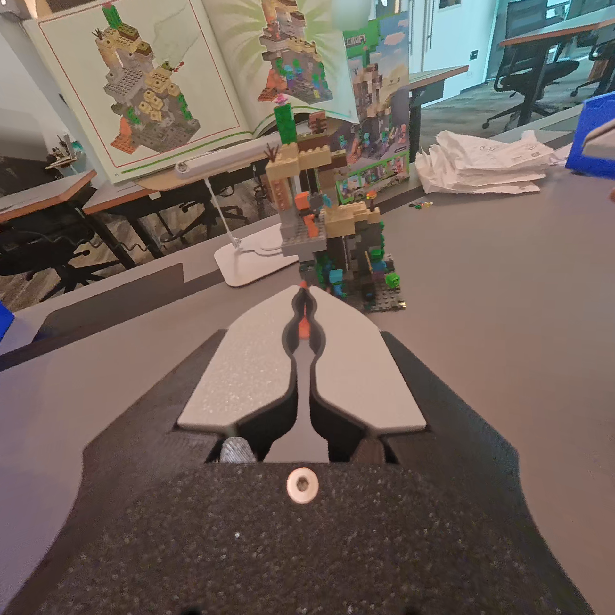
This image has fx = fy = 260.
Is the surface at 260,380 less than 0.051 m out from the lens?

no

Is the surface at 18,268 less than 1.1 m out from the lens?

no

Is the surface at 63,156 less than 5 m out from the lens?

yes

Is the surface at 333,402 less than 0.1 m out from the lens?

yes

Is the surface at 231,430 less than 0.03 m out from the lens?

no

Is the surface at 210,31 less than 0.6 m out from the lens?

yes

